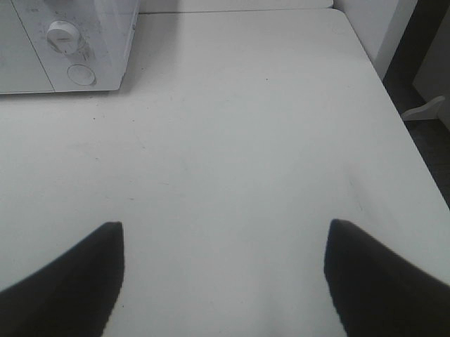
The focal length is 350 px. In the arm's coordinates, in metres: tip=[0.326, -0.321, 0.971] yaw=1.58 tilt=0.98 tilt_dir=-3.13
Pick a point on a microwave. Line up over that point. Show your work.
Microwave: pixel (61, 45)
Going straight down, the gripper lands: below the image
Offset right in the image ≈ -0.197 m
Offset up in the image ≈ 0.321 m
Image right, in the arm's axes = (cos(yaw), sin(yaw)) = (cos(1.58), sin(1.58)) = (-0.009, 1.000)
Image up, in the arm's axes = (-sin(yaw), cos(yaw)) = (-1.000, -0.009)
Move = offset right · image right + offset up · image up = -0.197 · (-0.009, 1.000) + 0.321 · (-1.000, -0.009) = (-0.319, -0.200) m
Target = tip + move = (0.326, -0.321) + (-0.319, -0.200) = (0.007, -0.521) m
Length of the move = √((-0.319)² + (-0.200)²) = 0.377 m
Lined up already (within 0.02 m)? 0.377 ≥ 0.02, so no
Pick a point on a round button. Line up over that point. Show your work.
Round button: pixel (80, 74)
Going straight down, the gripper lands: below the image
Offset right in the image ≈ -0.194 m
Offset up in the image ≈ 0.333 m
Image right, in the arm's axes = (cos(yaw), sin(yaw)) = (cos(1.58), sin(1.58)) = (-0.009, 1.000)
Image up, in the arm's axes = (-sin(yaw), cos(yaw)) = (-1.000, -0.009)
Move = offset right · image right + offset up · image up = -0.194 · (-0.009, 1.000) + 0.333 · (-1.000, -0.009) = (-0.331, -0.197) m
Target = tip + move = (0.326, -0.321) + (-0.331, -0.197) = (-0.005, -0.518) m
Length of the move = √((-0.331)² + (-0.197)²) = 0.385 m
Lined up already (within 0.02 m)? 0.385 ≥ 0.02, so no
